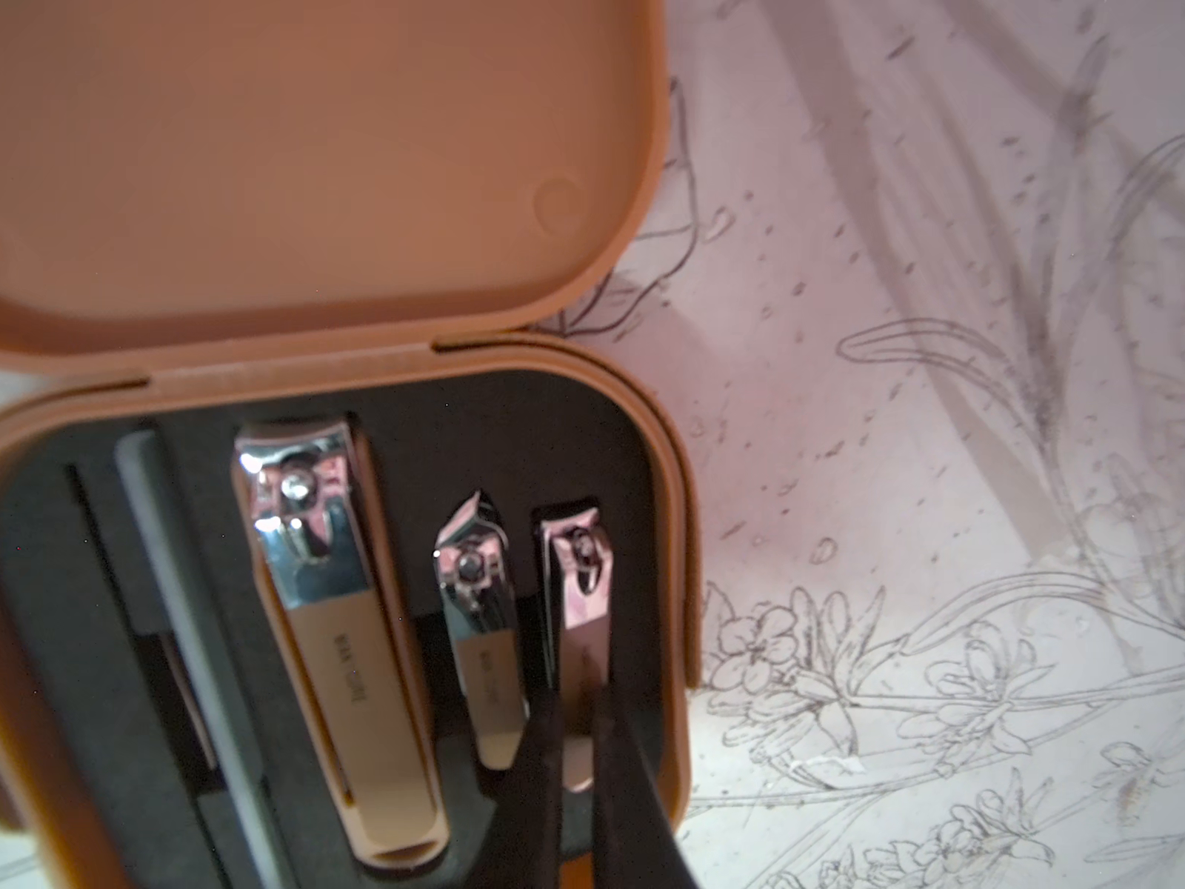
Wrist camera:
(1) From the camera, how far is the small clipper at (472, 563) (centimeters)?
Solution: around 8.5 centimetres
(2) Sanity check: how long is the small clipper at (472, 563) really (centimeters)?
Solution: around 4.9 centimetres
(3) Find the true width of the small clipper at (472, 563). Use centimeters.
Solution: around 1.1 centimetres
